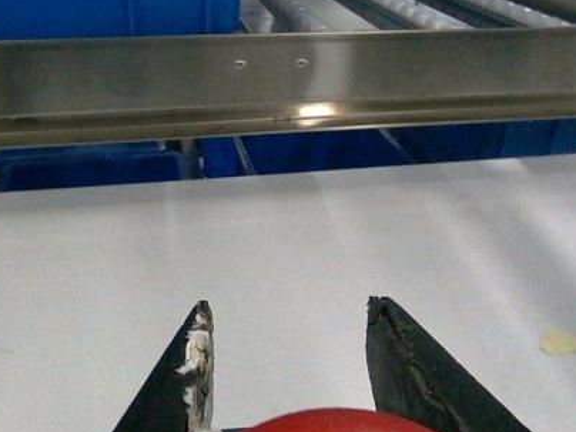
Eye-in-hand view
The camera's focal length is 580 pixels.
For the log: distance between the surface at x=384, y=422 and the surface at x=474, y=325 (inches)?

18.2 inches.

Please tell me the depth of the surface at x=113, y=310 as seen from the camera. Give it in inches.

18.6 inches.

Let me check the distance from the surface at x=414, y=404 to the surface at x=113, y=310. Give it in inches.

16.8 inches.

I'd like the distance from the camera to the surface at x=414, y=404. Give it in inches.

3.3 inches.

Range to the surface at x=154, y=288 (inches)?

19.5 inches.

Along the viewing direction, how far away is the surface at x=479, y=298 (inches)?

20.8 inches.

